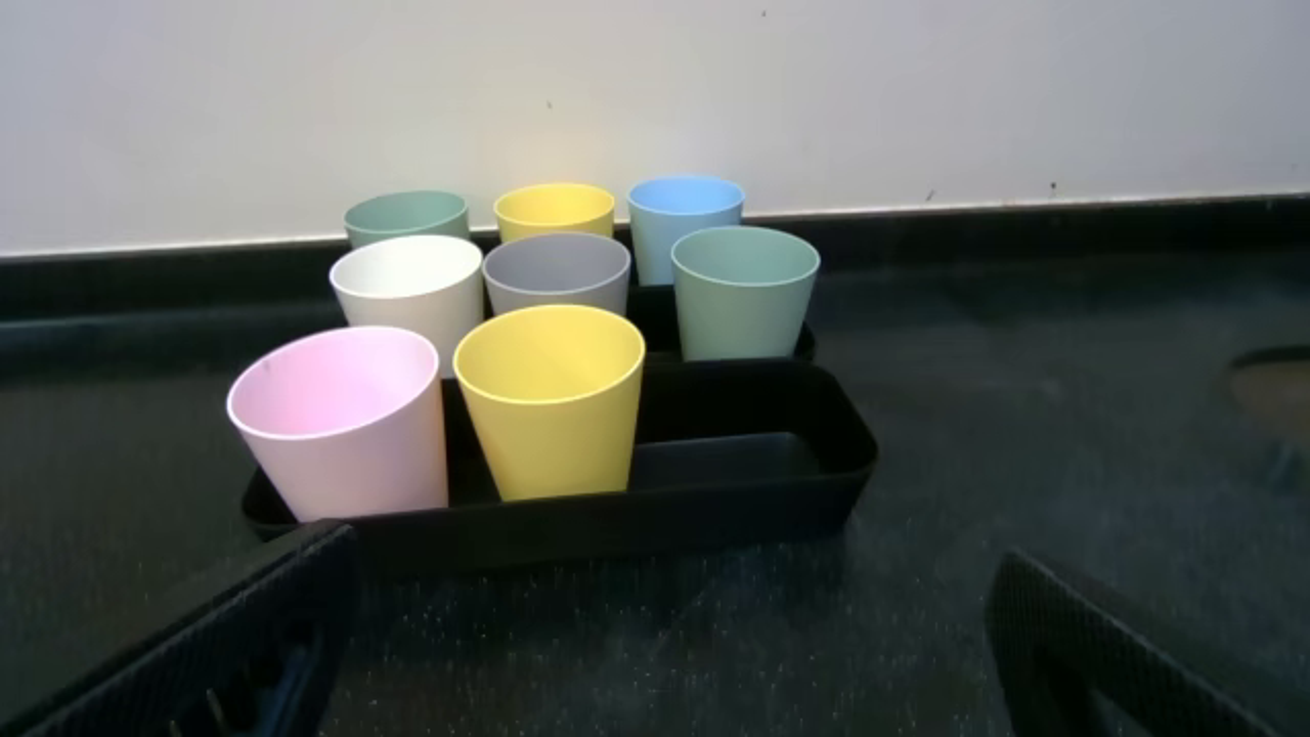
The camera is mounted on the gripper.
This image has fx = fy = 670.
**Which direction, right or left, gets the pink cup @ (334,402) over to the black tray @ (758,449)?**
right

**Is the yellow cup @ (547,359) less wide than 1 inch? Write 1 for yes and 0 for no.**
0

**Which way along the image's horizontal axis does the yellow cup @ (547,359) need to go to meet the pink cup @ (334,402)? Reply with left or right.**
left

